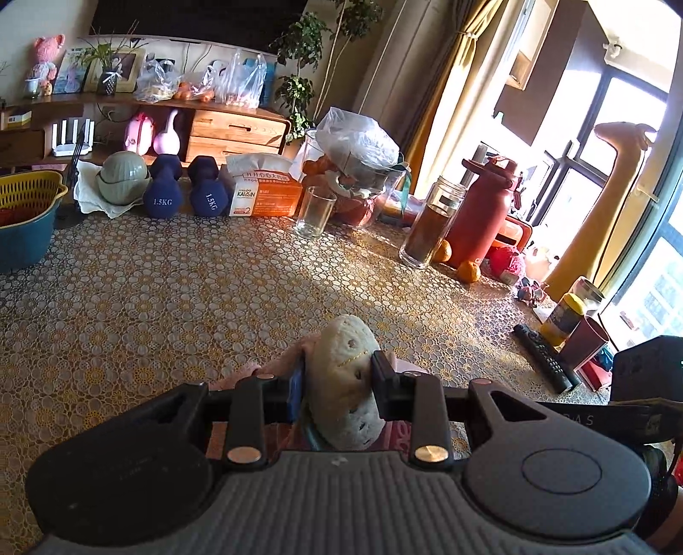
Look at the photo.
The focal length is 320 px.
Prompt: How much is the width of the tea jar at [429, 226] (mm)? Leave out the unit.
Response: 63

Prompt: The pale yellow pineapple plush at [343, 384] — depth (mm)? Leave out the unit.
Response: 124

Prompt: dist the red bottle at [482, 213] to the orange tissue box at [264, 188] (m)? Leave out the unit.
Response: 0.432

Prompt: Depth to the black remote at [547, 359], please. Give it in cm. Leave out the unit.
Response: 46.5

